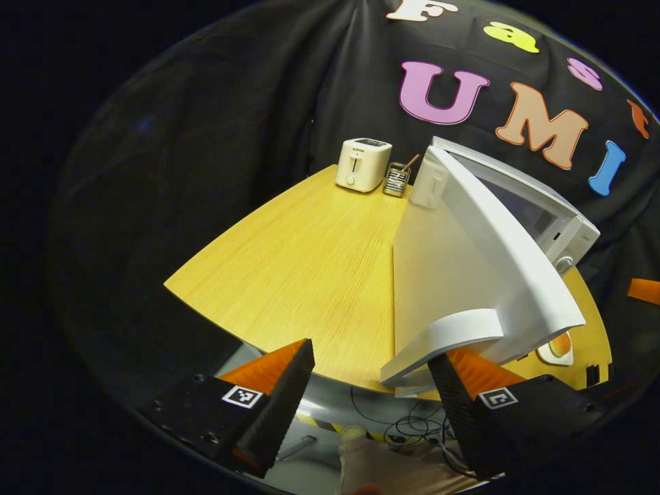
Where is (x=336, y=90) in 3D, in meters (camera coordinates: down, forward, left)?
(-0.738, 0.695, 0.018)

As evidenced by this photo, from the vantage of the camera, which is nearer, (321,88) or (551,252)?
(551,252)

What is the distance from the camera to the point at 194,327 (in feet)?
2.089

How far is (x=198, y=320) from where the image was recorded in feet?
2.152

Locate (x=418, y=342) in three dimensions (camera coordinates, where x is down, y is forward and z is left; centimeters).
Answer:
(7.8, 13.4, -6.0)

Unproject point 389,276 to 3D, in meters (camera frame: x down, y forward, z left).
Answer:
(0.064, 0.406, -0.113)

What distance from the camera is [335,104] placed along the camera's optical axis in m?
0.741

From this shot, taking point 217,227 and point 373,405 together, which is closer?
point 217,227

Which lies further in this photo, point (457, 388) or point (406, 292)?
point (406, 292)

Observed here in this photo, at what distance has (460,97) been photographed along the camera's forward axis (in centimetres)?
51.2

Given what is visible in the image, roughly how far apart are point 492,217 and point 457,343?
0.102 meters

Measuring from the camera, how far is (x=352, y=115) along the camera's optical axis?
0.759 m

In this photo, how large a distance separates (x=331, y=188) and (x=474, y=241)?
2.016 feet

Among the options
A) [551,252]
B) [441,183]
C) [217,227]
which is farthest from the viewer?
[217,227]

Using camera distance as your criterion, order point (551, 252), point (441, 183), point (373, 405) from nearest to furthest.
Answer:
point (441, 183) < point (551, 252) < point (373, 405)

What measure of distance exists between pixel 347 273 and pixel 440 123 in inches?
28.78

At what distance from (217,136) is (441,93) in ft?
2.519

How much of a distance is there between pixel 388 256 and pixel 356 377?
0.293 m

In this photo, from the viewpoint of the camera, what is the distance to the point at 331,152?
89.8 cm

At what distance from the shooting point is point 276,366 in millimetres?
108

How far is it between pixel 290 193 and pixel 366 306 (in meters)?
0.464

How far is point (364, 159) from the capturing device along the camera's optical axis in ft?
1.990

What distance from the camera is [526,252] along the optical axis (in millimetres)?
88
